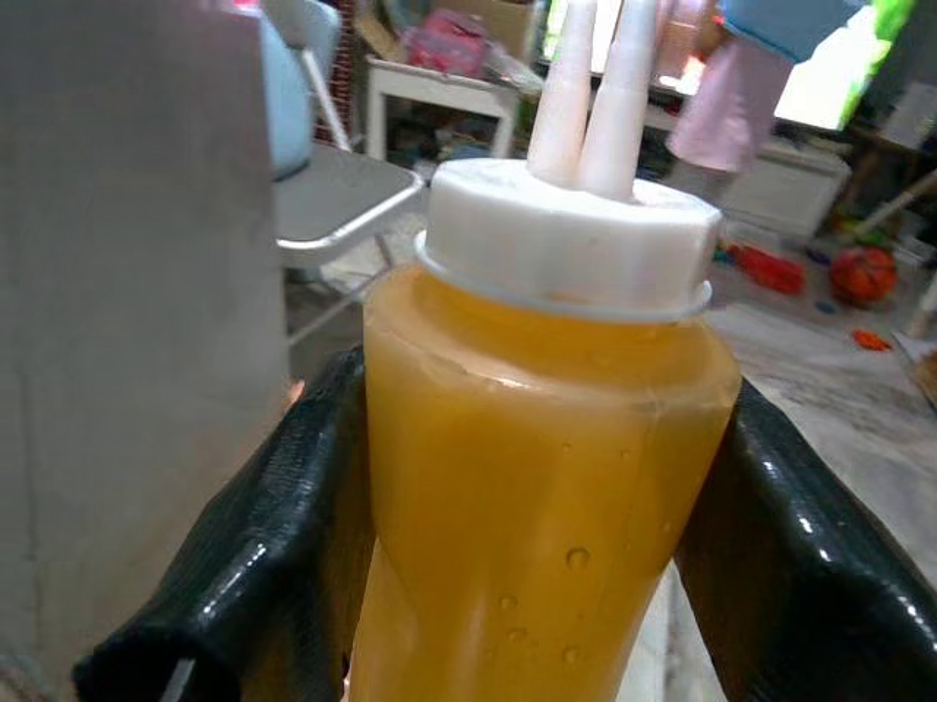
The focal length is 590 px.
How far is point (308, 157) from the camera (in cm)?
101.8
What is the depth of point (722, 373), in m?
0.068
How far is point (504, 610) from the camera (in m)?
0.073
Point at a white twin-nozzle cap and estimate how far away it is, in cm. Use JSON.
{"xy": [558, 233], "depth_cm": 5.7}
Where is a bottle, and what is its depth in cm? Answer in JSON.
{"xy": [554, 386], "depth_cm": 5.9}
